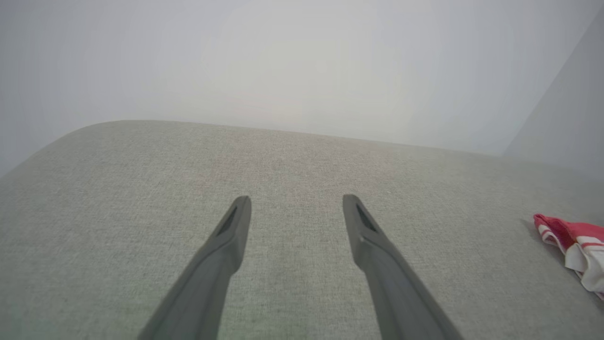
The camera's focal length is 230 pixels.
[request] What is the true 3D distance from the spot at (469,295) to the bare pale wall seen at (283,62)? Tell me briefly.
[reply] 0.463 meters or so.
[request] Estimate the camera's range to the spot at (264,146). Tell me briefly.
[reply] Around 0.302 meters.
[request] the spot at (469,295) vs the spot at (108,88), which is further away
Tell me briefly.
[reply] Probably the spot at (108,88).
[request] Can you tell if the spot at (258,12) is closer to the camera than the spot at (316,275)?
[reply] no
